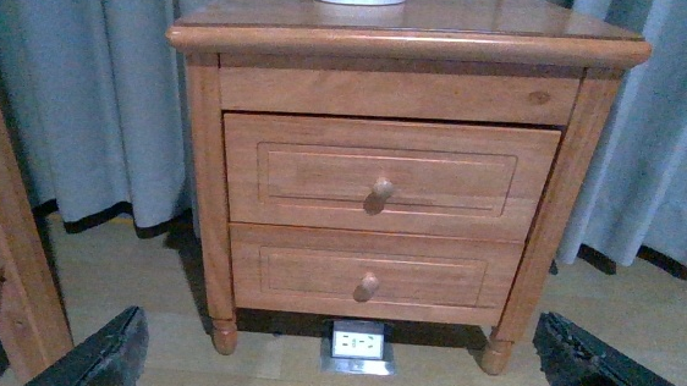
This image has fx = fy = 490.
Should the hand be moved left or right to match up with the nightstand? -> right
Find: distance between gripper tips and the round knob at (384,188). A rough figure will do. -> 436 millimetres
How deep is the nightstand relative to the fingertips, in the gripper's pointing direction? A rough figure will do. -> 395 millimetres
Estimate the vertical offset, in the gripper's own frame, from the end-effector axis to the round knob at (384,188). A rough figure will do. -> 158 millimetres down
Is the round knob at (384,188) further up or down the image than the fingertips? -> up
